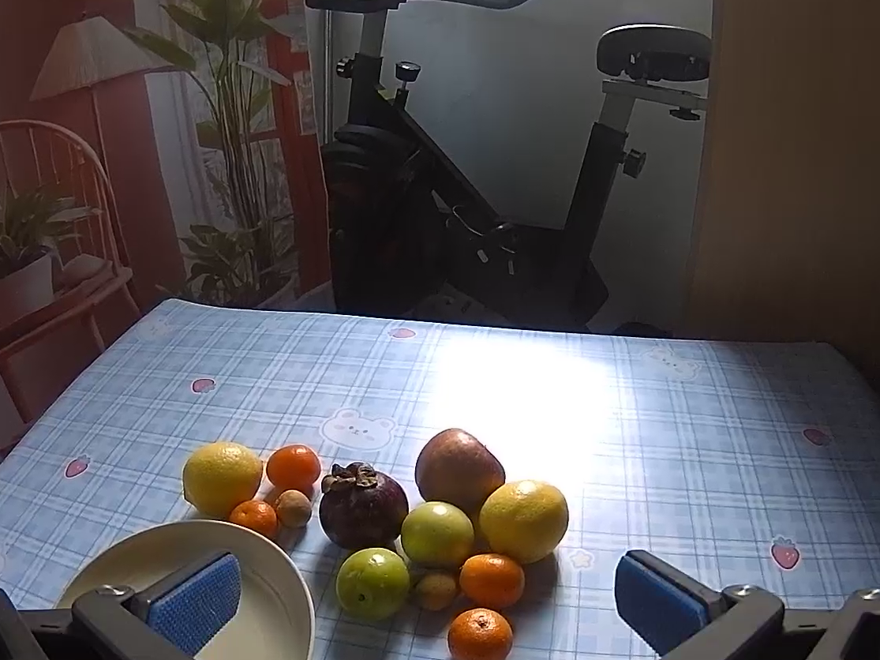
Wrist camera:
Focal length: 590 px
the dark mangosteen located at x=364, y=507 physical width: 6.0 cm
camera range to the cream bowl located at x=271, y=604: 36.3 cm
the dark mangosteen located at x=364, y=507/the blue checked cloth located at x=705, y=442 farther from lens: The blue checked cloth
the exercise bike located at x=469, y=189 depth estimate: 113.1 cm
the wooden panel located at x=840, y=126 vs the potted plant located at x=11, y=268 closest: The wooden panel
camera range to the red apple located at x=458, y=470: 39.3 cm
